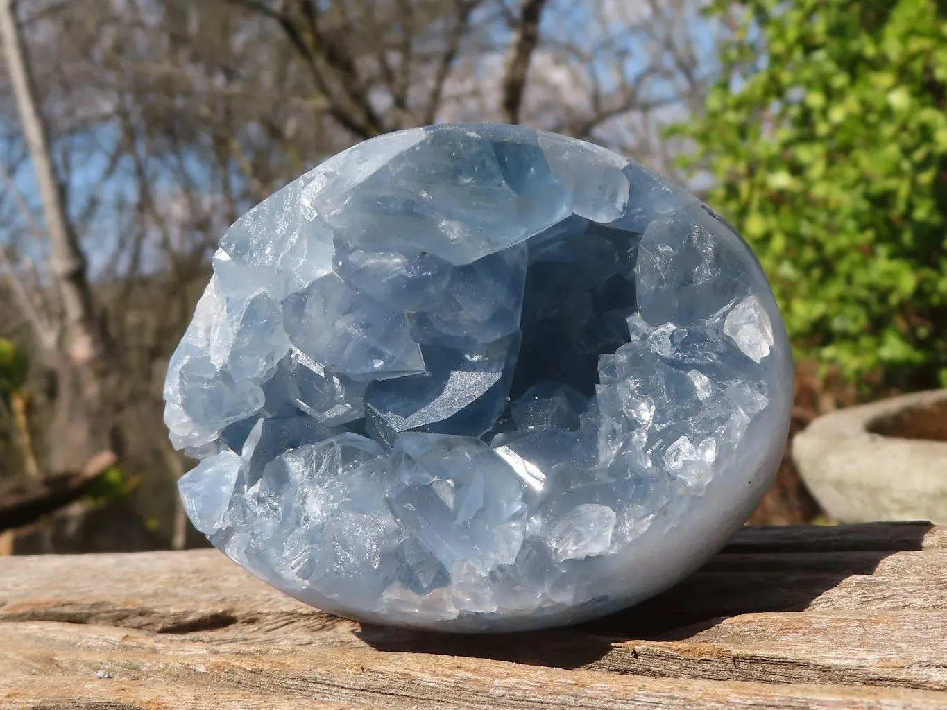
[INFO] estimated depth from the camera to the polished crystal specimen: 210 mm
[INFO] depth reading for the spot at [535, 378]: 230 mm
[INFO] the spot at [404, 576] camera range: 202 mm
